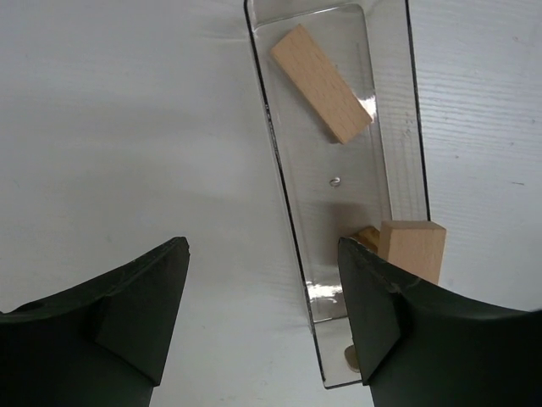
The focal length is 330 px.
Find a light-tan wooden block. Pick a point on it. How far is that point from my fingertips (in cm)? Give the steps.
Where the fingertips would meet: at (260, 244), depth: about 14.9 cm
Light-tan wooden block: at (296, 52), depth: about 20.9 cm
Forward = object depth - fingertip depth = 20.9 - 14.9 = 6.0 cm
Right of the fingertips: about 2.1 cm
Down from the fingertips: about -11.4 cm
Total distance = sqrt(forward^2 + right^2 + down^2) = sqrt(6.0^2 + 2.1^2 + (-11.4)^2) = 13.1 cm
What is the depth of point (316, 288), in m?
0.258
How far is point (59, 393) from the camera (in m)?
0.065
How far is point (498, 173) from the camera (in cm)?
23.7
